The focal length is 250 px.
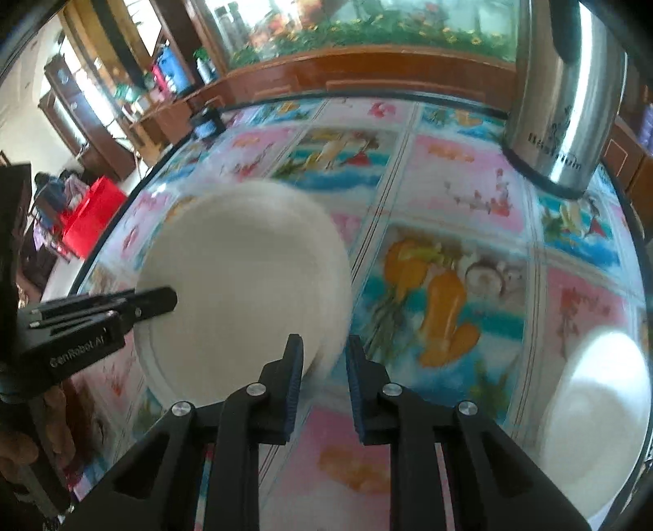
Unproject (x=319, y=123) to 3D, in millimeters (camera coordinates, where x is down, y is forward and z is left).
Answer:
(-217, 312, 7)

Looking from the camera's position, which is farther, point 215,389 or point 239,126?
point 239,126

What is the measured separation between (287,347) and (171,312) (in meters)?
0.10

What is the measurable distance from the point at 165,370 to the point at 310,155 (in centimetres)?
26.3

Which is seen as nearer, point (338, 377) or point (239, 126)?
point (338, 377)

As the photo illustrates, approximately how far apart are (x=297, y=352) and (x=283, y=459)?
91 mm

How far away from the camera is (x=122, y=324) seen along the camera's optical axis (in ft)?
0.33

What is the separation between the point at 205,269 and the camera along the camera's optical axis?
16.4 centimetres

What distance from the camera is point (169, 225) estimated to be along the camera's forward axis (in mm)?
153

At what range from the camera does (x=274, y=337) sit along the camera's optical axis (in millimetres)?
146

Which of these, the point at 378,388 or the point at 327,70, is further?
the point at 327,70

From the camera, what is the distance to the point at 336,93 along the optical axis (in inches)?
13.87

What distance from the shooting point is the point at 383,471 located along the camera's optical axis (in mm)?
114

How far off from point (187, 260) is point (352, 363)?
137 millimetres

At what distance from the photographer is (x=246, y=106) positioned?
41.8 centimetres

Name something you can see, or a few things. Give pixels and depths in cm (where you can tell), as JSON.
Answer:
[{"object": "steel kettle", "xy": [567, 106]}, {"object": "white plate", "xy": [244, 286], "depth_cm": 16.0}]

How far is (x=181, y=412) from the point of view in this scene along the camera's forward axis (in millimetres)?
61

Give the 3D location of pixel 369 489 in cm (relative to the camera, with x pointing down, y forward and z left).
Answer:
(12.9, 10.9, -2.8)
